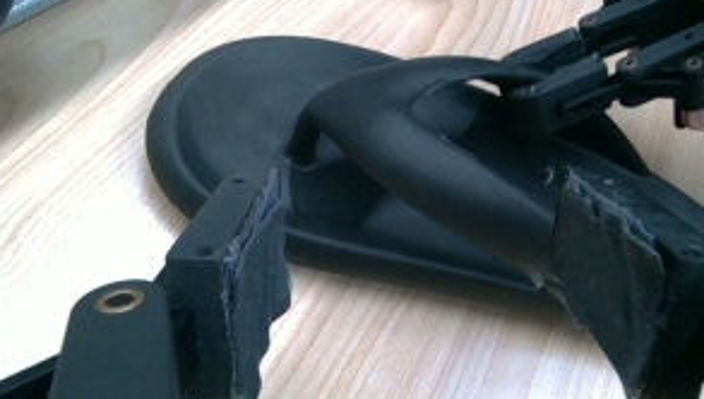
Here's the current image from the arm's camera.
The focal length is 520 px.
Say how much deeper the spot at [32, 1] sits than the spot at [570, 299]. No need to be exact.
approximately 12 cm
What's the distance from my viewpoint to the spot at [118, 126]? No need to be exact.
approximately 21 cm
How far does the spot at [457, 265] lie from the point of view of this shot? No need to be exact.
approximately 21 cm
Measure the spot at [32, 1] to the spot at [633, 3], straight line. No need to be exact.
approximately 26 cm
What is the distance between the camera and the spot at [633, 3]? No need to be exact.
approximately 23 cm
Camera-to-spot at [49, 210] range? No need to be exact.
approximately 19 cm
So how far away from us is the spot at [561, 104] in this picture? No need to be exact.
approximately 21 cm
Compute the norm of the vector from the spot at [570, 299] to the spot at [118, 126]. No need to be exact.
approximately 18 cm
